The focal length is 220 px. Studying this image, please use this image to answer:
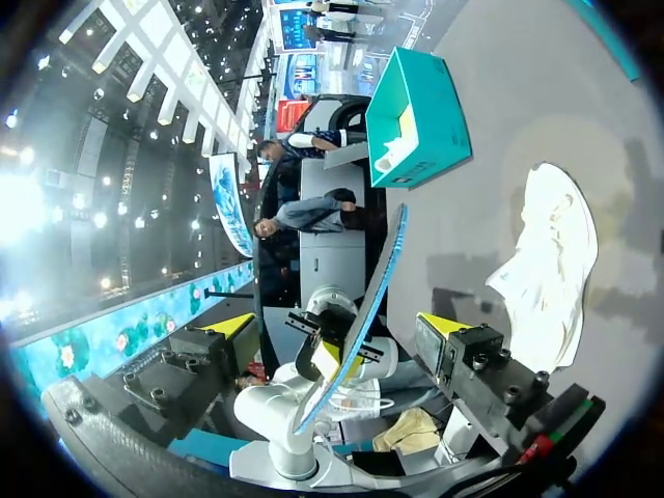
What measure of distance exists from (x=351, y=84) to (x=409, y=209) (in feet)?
16.544

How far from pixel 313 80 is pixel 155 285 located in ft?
24.421

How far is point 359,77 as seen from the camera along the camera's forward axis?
404.3cm

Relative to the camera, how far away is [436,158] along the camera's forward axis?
42.9cm

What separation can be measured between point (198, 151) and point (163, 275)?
12.245ft

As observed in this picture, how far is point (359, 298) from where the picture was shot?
8.924 ft

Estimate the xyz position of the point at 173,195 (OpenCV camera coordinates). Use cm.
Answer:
(-430.5, -115.4, 457.3)

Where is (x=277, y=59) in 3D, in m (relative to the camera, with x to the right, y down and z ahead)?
(-2.210, -6.711, 5.965)

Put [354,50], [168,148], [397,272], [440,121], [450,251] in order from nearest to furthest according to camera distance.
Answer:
[440,121] → [450,251] → [397,272] → [354,50] → [168,148]

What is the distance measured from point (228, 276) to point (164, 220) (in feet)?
9.855

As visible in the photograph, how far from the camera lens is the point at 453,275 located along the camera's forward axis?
48.8 centimetres

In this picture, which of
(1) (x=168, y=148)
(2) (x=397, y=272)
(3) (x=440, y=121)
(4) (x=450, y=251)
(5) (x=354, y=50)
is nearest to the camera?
(3) (x=440, y=121)

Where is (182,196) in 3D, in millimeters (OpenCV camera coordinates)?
(-4253, -1173, 4893)

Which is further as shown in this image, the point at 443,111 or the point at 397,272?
the point at 397,272

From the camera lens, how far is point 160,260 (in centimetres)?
414.2

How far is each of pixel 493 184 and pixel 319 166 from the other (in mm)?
2612

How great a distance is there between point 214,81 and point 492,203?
8.544 meters

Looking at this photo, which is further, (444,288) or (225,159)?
(225,159)

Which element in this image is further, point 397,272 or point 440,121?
point 397,272

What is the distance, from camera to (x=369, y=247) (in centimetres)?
273.2

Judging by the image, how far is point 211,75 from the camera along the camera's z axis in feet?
16.125

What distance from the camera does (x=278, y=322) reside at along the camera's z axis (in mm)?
2634

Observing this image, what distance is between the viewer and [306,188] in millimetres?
2728
